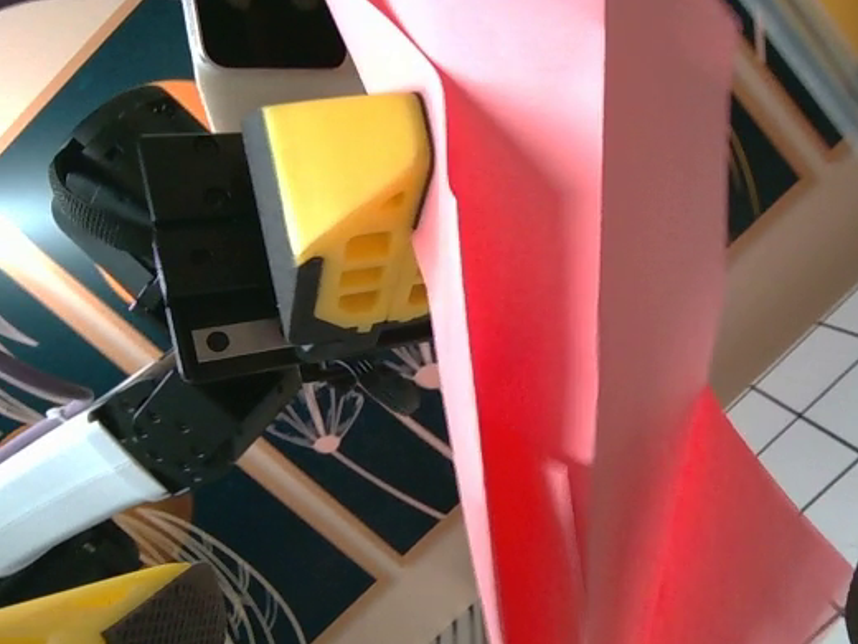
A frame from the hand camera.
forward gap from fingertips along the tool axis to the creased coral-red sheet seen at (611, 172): 0.039 m
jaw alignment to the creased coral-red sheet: right by 0.012 m, up by 0.052 m
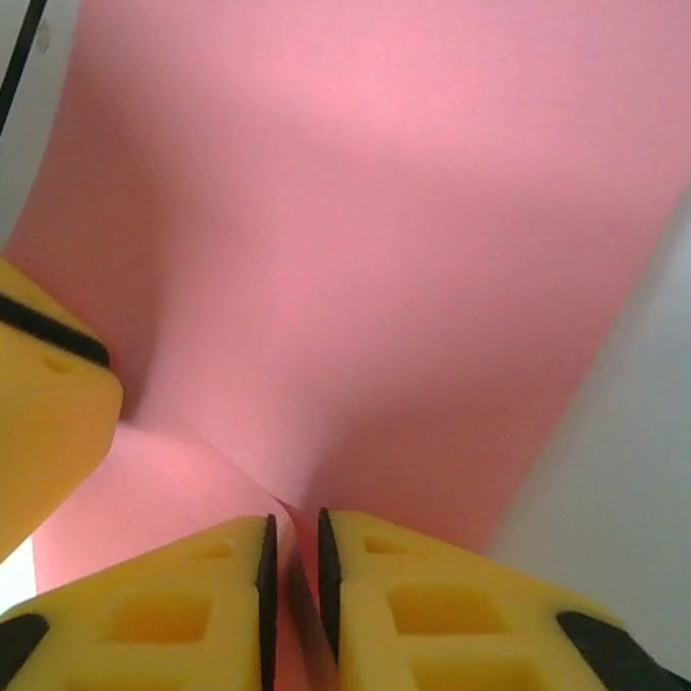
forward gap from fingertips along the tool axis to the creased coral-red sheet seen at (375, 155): 0.032 m
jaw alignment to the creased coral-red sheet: right by 0.012 m, up by 0.049 m
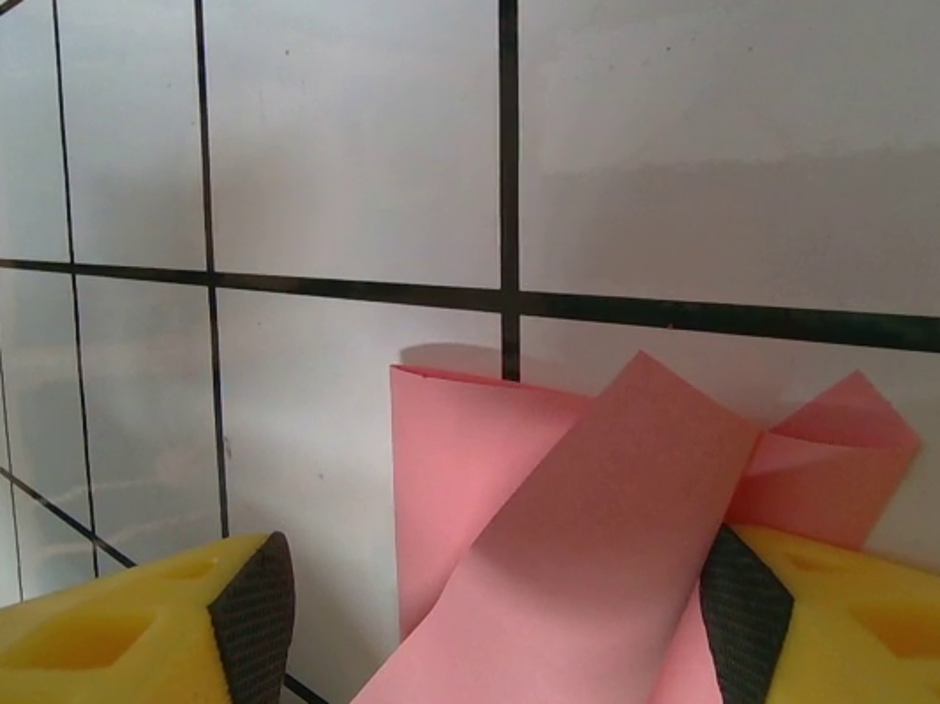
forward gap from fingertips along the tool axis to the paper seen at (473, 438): 0.031 m
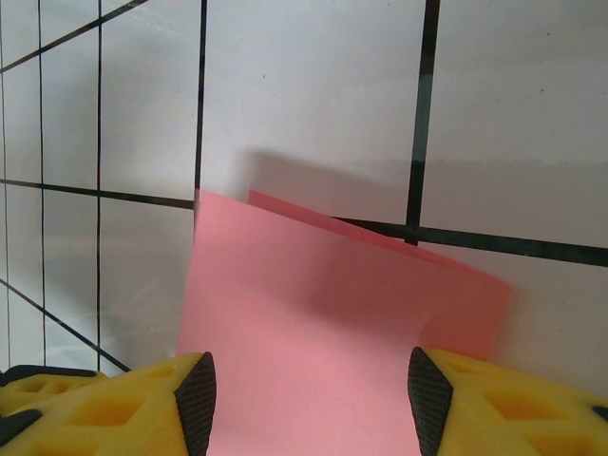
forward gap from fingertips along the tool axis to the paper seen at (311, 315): 0.030 m
